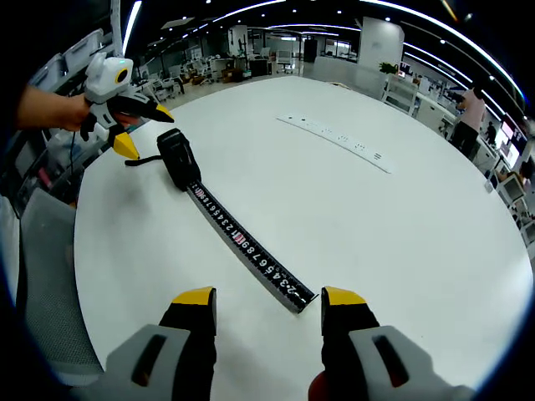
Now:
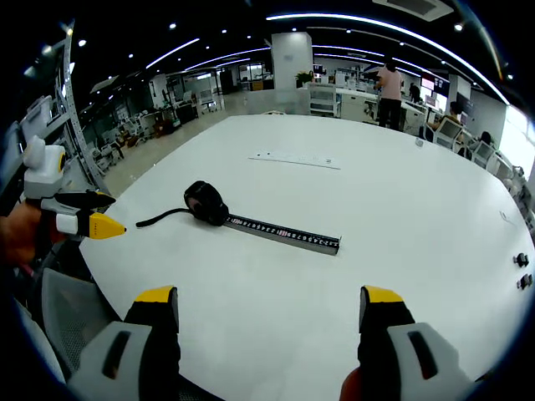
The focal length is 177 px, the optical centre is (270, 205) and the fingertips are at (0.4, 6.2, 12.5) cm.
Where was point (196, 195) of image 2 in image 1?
[160, 145]
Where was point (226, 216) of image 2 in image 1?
[194, 182]
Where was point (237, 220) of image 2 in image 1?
[201, 193]
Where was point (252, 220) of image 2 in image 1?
[215, 201]
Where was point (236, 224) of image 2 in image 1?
[196, 196]
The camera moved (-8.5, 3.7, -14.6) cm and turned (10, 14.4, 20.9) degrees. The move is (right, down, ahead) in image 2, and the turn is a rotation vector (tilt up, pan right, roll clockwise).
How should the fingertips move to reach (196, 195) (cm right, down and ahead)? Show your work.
In image 1: (160, 145)
Lens distortion: too large to triangulate
Estimated depth ≈ 32.0 cm
Right of the camera ≈ -14.4 cm
Down from the camera ≈ -1.9 cm
From the fingertips = (right, down, depth) - fingertips = (-14.4, -1.9, 32.0) - (0.4, 6.2, 12.5) = (-14.8, -8.1, 19.5) cm
Would the fingertips close on that exact spot? no
